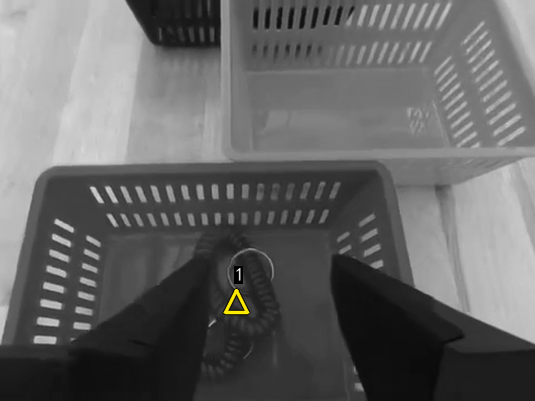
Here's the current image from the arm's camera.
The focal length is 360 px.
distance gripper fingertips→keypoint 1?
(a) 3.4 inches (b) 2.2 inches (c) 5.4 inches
a
